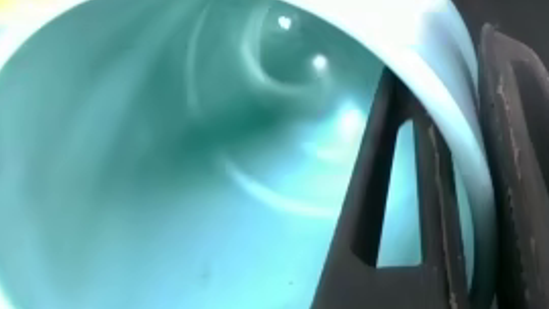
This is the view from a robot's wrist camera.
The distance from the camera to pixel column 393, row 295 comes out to 75 mm.
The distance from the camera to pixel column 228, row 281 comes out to 137 mm.
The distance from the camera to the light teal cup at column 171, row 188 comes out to 141 mm.
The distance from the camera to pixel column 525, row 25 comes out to 316 mm.
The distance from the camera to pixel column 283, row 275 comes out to 141 mm.
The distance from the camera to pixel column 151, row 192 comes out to 137 mm.
